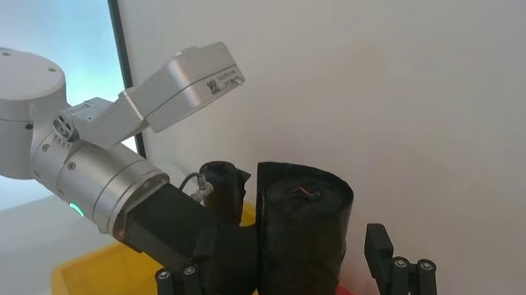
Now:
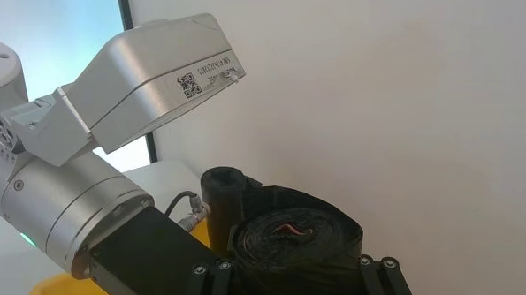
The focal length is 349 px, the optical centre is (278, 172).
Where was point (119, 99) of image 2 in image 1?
[170, 96]
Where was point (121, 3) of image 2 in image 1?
[114, 19]
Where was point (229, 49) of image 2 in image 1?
[234, 64]
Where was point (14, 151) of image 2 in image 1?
[70, 140]
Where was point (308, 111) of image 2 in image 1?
[289, 112]
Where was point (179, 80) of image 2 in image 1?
[208, 84]
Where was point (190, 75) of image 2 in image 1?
[214, 81]
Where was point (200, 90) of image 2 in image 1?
[219, 90]
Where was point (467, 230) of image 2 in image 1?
[414, 201]
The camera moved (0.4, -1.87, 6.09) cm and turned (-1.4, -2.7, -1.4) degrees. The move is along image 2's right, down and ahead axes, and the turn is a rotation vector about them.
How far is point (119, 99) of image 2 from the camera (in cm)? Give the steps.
Match in image 1: (170, 96)
Lens distortion: small
With the camera's turn undone = (170, 96) rotated by (1.4, 2.7, 1.4) degrees = (189, 86)
Parallax in x = 189 - 119 = 70 px
Pixels from centre = 189 - 278 = -89 px
Depth = (focal length × move right - pixels from centre × move ahead) / parallax = (349 × 0.4 - (-89) × 6.09) / 70 = (139.6 - (-542.01)) / 70 = 681.61 / 70 = 9.7 cm
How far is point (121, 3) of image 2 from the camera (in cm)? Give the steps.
Match in image 1: (114, 19)
Lens distortion: small
With the camera's turn undone = (114, 19) rotated by (1.4, 2.7, 1.4) degrees = (136, 8)
Parallax in x = 136 - 121 = 15 px
Pixels from centre = 136 - 278 = -142 px
Depth = (focal length × move right - pixels from centre × move ahead) / parallax = (349 × 0.4 - (-142) × 6.09) / 15 = (139.6 - (-864.78)) / 15 = 1004.38 / 15 = 67.0 cm
